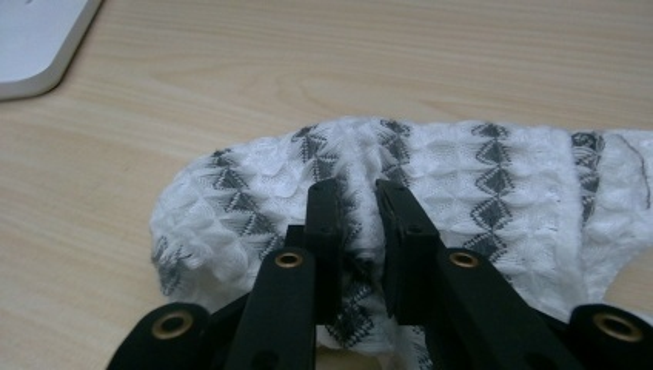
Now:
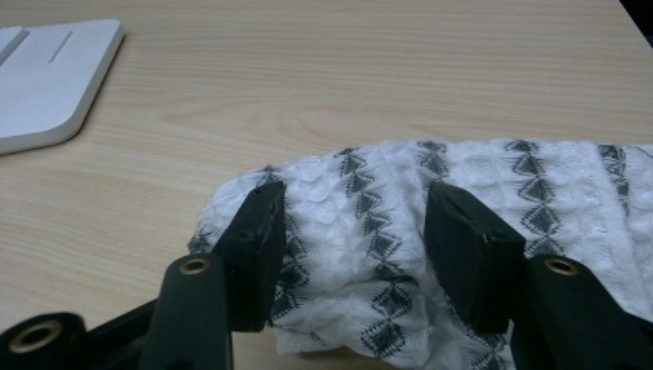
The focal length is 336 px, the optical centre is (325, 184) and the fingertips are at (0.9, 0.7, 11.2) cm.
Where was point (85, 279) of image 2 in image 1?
[59, 248]
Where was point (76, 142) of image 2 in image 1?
[55, 96]
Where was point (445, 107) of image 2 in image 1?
[461, 83]
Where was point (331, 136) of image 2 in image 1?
[335, 107]
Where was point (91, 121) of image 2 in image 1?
[73, 73]
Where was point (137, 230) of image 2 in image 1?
[118, 197]
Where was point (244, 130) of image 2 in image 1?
[240, 94]
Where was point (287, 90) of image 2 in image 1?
[289, 53]
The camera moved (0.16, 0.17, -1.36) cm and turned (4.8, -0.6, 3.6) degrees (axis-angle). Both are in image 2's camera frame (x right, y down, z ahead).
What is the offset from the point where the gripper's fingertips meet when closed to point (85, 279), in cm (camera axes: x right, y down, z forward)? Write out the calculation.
Same point in image 1: (59, 248)
Lens distortion: small
Corrected for the turn = (59, 248) rotated by (-4.8, 0.6, -3.6) degrees = (64, 294)
Shift in x = 64 - 85 = -21 px
Pixels from centre = 64 - 325 = -261 px
Depth = (focal length * move right - pixels from centre * move ahead) / shift = (336 * 0.16 - (-261) * (-1.36)) / (-21) = (53.76 - 354.96) / (-21) = -301.2 / (-21) = 14.3 cm
Right of the camera ~ -10.4 cm
Down from the camera ~ 4.1 cm
Offset = (right, down, depth) - fingertips = (-10.4, 4.1, 14.3) - (0.9, 0.7, 11.2) = (-11.3, 3.4, 3.1) cm
Between the fingers? no
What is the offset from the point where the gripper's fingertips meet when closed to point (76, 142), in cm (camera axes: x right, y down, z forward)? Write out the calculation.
Same point in image 1: (55, 96)
Lens distortion: small
Corrected for the turn = (55, 96) rotated by (-4.8, 0.6, -3.6) degrees = (61, 143)
Shift in x = 61 - 76 = -15 px
Pixels from centre = 61 - 325 = -264 px
Depth = (focal length * move right - pixels from centre * move ahead) / shift = (336 * 0.16 - (-264) * (-1.36)) / (-15) = (53.76 - 359.04) / (-15) = -305.28 / (-15) = 20.4 cm
Right of the camera ~ -15.4 cm
Down from the camera ~ -2.6 cm
Offset = (right, down, depth) - fingertips = (-15.4, -2.6, 20.4) - (0.9, 0.7, 11.2) = (-16.3, -3.3, 9.2) cm
Between the fingers? no
